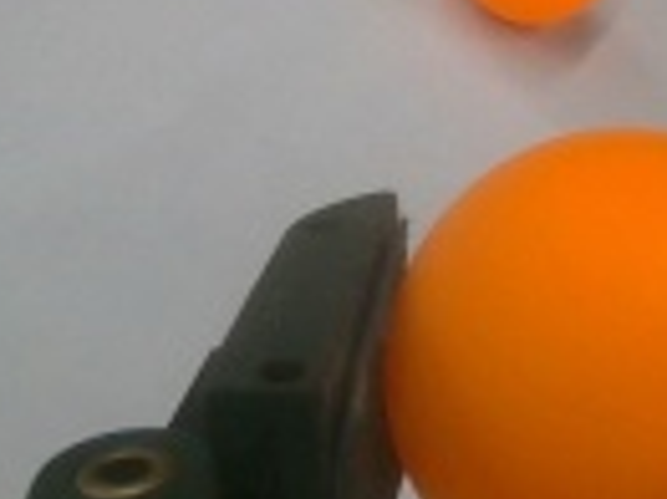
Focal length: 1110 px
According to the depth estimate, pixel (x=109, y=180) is 0.226 meters from the camera.
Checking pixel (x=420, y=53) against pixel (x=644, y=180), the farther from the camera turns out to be pixel (x=420, y=53).
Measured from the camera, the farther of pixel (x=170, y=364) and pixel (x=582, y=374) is pixel (x=170, y=364).
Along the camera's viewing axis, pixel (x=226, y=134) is 0.238 meters out.
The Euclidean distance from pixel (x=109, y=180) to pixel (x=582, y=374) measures 0.171 meters.
